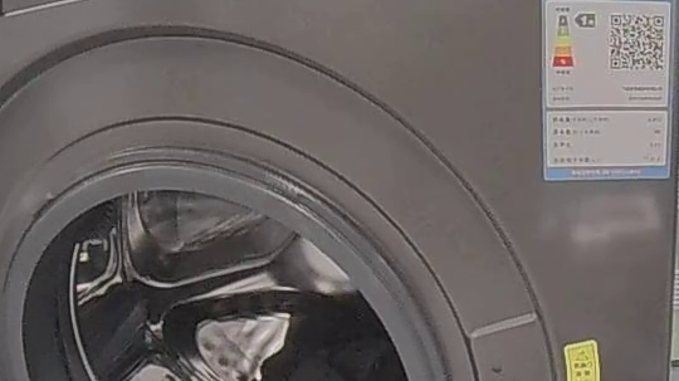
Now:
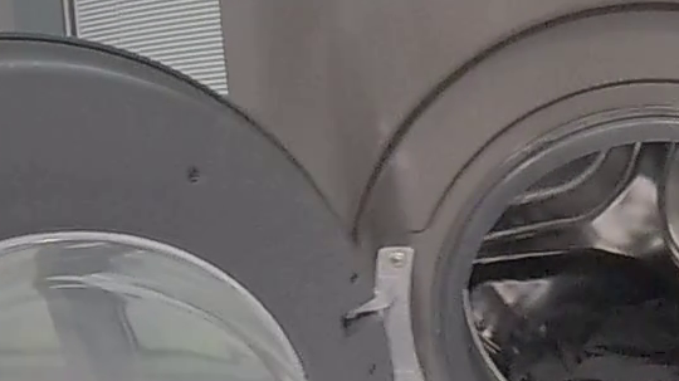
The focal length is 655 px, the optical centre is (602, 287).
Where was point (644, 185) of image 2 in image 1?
hidden
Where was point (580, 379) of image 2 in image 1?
out of view
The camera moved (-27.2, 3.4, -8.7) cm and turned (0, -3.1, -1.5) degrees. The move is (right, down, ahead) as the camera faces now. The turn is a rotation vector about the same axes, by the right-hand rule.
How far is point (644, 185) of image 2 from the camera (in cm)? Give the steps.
In image 1: hidden, so can't triangulate
Estimated depth: about 71.8 cm
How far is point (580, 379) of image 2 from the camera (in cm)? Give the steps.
In image 1: out of view, so can't triangulate
Estimated depth: about 66.6 cm
